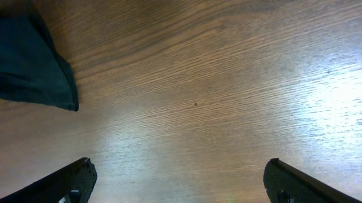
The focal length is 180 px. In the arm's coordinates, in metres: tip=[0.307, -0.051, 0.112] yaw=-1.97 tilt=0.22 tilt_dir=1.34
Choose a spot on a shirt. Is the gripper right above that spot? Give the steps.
Shirt: at (31, 67)
Spot straight below the gripper: (203, 84)
Offset right in the image ~ -0.230 m
Offset up in the image ~ 0.004 m
Image right, in the arm's axes = (cos(yaw), sin(yaw)) = (cos(-1.97), sin(-1.97)) = (-0.389, -0.921)
Image up, in the arm's axes = (-sin(yaw), cos(yaw)) = (0.921, -0.389)
Move = offset right * image right + offset up * image up = -0.230 * (-0.389, -0.921) + 0.004 * (0.921, -0.389) = (0.093, 0.210) m
New position = tip + move = (0.307, -0.051) + (0.093, 0.210) = (0.400, 0.159) m
Distance to move = sqrt(0.093**2 + 0.210**2) = 0.230 m
Lined up (within 0.02 m)? 0.230 >= 0.02, so no
